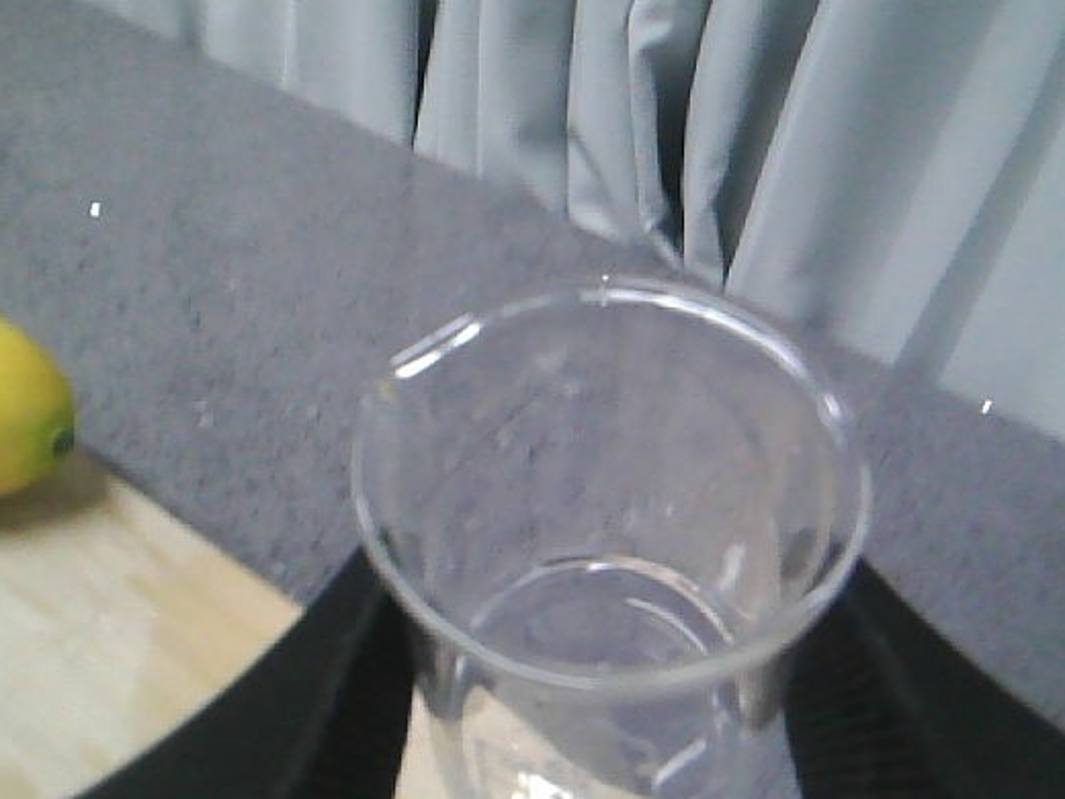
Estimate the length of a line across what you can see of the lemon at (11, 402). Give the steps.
True span ≈ 5.0 cm
Endpoints: (11, 324), (11, 490)
Apparent span = 490 − 324 = 166 px
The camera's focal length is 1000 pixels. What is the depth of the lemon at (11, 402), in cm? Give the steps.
Distance from the camera = focal length × true span ÷ apparent span = 1000 × 5.0 ÷ 166 = 30.1 cm
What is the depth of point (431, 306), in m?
0.50
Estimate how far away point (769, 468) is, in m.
0.12
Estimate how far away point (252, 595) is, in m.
0.32
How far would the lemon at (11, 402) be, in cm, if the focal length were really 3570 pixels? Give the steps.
Distance from the camera = focal length × true span ÷ apparent span = 3570 × 5.0 ÷ 166 = 107.5 cm
